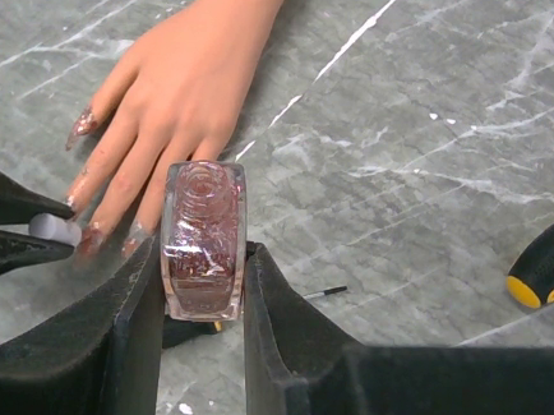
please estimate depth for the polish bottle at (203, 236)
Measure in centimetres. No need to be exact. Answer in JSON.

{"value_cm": 13}

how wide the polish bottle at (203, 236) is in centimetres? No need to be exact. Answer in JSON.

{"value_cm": 2}

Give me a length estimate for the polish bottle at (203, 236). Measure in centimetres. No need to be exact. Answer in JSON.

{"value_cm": 4}

